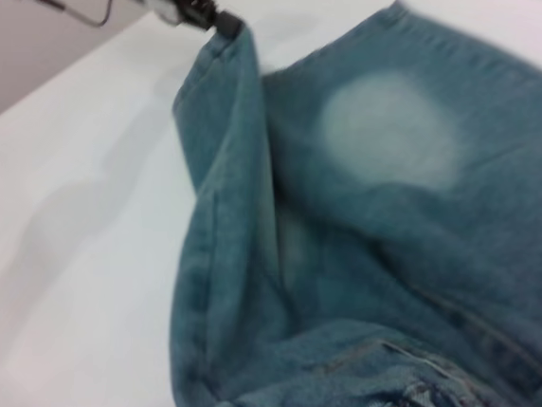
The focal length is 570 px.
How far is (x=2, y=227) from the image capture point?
2.013ft

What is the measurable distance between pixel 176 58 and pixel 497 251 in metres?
0.511

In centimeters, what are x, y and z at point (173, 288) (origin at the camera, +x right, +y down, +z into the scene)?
(-7.3, 6.4, 43.5)

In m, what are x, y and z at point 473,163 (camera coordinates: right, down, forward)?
(0.139, -0.027, 0.393)

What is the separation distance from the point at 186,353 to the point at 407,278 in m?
0.144

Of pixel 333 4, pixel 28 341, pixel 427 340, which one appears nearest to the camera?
pixel 427 340

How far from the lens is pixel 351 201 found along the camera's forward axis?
412mm

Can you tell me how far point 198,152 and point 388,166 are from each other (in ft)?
0.629

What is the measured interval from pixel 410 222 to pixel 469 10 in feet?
0.878

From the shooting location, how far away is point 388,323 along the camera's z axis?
1.115ft

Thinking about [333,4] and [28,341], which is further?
[333,4]

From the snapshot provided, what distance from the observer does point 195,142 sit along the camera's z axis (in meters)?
0.548

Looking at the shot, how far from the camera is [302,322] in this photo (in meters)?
0.366

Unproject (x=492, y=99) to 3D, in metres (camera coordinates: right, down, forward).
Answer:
(0.165, -0.078, 0.428)

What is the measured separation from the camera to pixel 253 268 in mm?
394

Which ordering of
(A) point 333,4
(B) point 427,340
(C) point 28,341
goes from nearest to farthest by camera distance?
1. (B) point 427,340
2. (C) point 28,341
3. (A) point 333,4

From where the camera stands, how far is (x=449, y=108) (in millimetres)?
440

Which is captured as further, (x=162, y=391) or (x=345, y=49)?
(x=345, y=49)

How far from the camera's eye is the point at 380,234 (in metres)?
0.382

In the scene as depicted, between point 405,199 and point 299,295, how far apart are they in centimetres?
9.7

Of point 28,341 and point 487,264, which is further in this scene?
point 28,341

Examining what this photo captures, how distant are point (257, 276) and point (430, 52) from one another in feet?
0.846

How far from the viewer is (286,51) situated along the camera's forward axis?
0.629 metres
